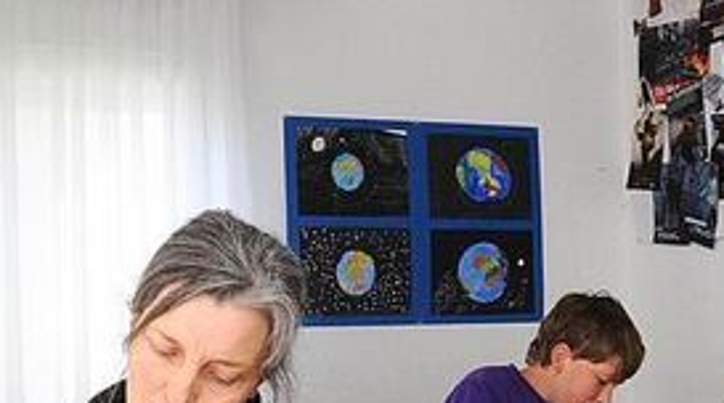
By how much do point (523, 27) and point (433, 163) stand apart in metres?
0.64

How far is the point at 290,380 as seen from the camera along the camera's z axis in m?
1.73

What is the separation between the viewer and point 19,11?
4.38 m

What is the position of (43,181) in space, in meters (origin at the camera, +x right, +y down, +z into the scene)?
(-0.95, -0.06, 4.38)

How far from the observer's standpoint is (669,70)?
5358mm

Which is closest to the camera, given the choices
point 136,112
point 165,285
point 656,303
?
point 165,285

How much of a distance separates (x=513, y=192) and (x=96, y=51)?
1626 millimetres

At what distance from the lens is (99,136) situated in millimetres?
4476

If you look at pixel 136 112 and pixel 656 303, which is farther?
pixel 656 303

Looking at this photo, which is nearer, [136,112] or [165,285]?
[165,285]

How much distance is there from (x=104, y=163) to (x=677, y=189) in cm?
204

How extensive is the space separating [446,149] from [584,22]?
0.77 m

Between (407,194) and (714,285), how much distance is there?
107cm

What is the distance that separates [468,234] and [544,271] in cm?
35

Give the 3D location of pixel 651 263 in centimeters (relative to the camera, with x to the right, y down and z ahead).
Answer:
(101, 22, 542)

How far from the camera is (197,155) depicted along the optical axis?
4599 mm

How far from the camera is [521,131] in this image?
17.6ft

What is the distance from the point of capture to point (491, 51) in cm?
534

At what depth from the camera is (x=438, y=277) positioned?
512cm

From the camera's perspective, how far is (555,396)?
348 centimetres

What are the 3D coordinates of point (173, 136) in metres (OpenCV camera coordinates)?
(-0.58, -0.20, 4.58)

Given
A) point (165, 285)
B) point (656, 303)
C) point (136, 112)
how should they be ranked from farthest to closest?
point (656, 303), point (136, 112), point (165, 285)

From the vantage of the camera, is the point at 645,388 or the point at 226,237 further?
the point at 645,388
